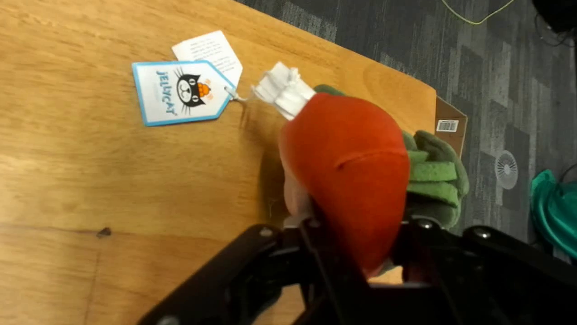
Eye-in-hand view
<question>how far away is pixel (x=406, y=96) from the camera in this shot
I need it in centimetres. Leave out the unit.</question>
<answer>26.2</answer>
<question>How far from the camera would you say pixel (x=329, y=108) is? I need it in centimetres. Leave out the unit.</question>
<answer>14.7</answer>
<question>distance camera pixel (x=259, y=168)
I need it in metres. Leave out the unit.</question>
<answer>0.202</answer>
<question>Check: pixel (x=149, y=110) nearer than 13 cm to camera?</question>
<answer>no</answer>
